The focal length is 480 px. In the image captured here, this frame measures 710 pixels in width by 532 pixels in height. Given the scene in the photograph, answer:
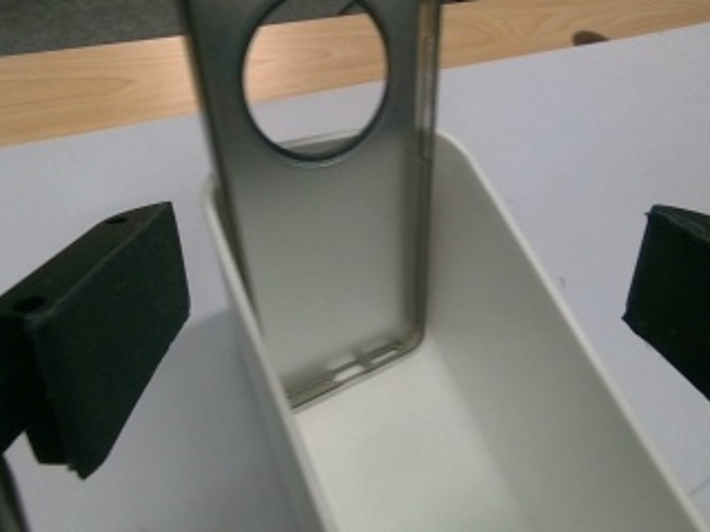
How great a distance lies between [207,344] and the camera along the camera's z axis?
0.223 metres

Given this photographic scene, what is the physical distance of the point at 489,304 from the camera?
0.185m

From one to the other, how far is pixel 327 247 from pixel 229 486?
4.11 inches

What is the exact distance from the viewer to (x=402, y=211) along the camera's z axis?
7.67 inches

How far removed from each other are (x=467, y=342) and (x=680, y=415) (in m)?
0.135

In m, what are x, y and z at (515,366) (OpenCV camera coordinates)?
(0.061, 0.038, 0.179)

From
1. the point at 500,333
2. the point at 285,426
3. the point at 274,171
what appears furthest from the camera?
the point at 500,333

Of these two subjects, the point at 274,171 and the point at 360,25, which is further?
the point at 360,25

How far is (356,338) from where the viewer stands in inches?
8.86

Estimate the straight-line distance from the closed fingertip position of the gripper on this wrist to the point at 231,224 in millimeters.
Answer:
72

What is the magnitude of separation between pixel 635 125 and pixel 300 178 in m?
0.317

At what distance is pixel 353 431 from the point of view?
0.213 m

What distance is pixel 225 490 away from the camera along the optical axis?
19.5 centimetres

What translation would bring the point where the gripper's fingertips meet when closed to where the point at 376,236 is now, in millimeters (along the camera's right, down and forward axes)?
(-1, -8, 89)

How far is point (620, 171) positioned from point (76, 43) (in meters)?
1.324

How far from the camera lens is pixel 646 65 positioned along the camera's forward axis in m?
0.407

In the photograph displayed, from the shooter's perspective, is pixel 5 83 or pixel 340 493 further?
pixel 5 83

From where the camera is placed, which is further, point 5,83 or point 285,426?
point 5,83

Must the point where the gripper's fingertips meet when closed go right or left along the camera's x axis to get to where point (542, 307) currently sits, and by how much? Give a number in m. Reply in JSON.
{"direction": "right", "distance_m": 0.053}

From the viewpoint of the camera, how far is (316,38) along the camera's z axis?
0.379m

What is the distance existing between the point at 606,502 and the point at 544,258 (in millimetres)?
155

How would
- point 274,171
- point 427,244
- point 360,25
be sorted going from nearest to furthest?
1. point 274,171
2. point 427,244
3. point 360,25

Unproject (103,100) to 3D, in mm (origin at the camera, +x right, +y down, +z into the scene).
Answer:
(-161, -106, 315)

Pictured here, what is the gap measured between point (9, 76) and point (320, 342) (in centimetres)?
27.0

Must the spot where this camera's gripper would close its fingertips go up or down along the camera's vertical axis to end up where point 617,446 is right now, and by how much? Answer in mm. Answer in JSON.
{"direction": "down", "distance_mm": 60}

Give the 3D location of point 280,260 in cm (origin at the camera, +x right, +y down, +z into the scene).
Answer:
(-2.7, -0.2, 17.8)

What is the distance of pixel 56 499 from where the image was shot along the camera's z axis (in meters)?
0.185
